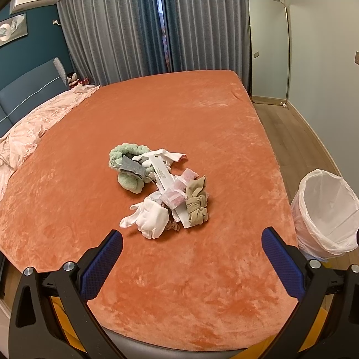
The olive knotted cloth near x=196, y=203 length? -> ~0.103 meters
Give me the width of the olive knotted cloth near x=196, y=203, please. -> ~0.051 meters
